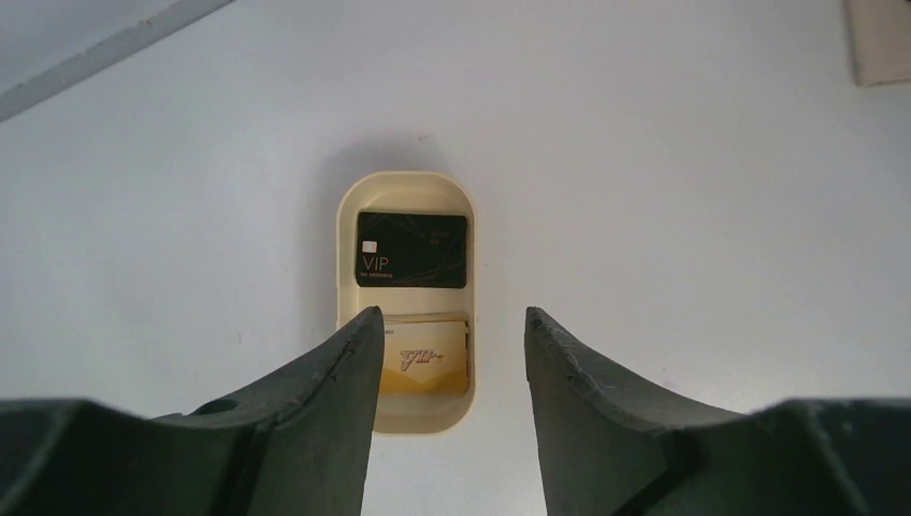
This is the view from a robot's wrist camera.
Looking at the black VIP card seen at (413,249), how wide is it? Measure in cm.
roughly 6 centimeters
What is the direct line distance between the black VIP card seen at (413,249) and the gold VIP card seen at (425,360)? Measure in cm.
Looks like 9 centimeters.
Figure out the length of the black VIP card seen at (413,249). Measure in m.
Roughly 0.08 meters at its longest.
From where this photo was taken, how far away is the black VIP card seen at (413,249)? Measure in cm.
Around 36 centimeters.
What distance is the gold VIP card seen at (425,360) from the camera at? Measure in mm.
The camera is 363 millimeters from the gold VIP card seen at (425,360).
